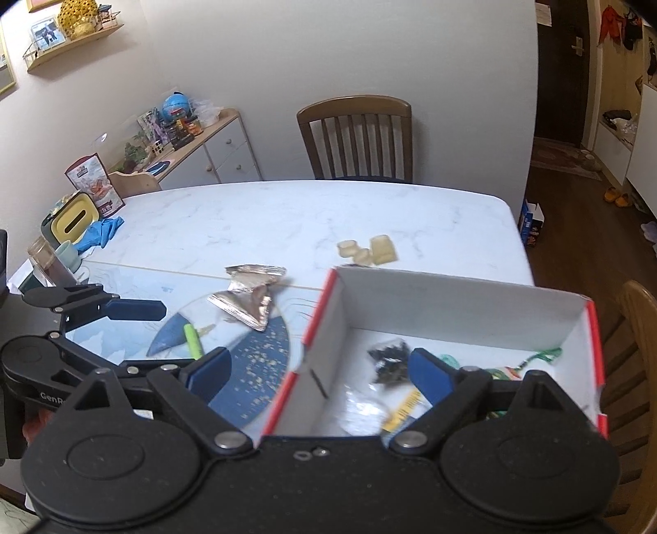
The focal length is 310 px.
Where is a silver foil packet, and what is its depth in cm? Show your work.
Location: (247, 299)
Edge pixels: (235, 317), (254, 264)
Size in pixels = sqrt((254 - 235)**2 + (317 - 264)**2) = 56 px
Physical size ~ 8.2 cm
Distance = focal length * physical size / size in pixels = 310 * 8.2 / 56 = 45.4 cm
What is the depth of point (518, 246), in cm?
41.6
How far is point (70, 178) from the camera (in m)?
0.723
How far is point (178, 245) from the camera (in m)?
0.606
